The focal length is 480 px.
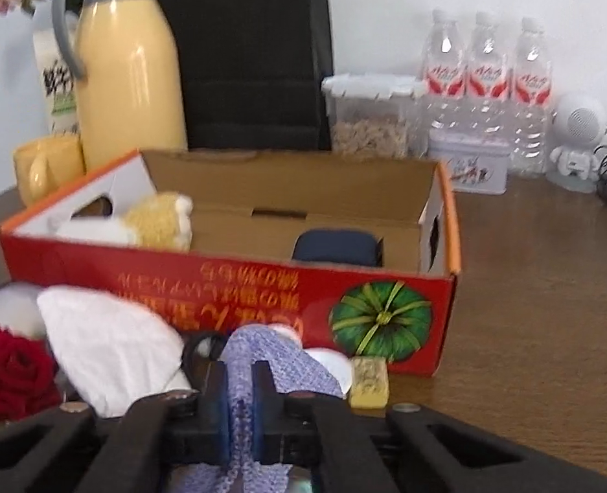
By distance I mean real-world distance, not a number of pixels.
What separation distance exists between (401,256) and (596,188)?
391 mm

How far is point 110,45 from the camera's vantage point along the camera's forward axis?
1.633 ft

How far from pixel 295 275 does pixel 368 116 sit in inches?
14.42

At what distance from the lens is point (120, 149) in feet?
1.802

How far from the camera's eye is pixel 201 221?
500mm

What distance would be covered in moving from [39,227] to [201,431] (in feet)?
1.118

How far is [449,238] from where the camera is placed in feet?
0.960

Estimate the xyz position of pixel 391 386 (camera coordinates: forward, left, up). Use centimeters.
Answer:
(27.6, -5.4, -8.2)

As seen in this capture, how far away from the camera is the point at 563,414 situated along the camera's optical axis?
0.805ft

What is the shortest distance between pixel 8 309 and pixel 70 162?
13.34 inches

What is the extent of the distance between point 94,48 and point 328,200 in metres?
0.326

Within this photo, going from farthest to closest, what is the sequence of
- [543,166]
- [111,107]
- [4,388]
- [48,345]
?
[543,166], [111,107], [48,345], [4,388]

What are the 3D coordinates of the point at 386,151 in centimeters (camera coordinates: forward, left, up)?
(58.6, -10.4, 11.7)

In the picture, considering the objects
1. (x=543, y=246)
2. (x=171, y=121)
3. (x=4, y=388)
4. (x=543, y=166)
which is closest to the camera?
(x=4, y=388)

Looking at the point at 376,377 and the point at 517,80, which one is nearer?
the point at 376,377

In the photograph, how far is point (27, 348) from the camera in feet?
0.740

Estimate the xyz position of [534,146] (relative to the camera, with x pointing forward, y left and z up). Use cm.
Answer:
(61.7, -33.0, 14.0)

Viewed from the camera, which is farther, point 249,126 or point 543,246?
point 249,126

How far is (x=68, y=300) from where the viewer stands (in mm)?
278

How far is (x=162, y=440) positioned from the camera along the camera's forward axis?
0.270 feet

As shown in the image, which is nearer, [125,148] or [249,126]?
[125,148]

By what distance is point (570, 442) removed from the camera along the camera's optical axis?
225 millimetres

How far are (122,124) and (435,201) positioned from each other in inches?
14.61
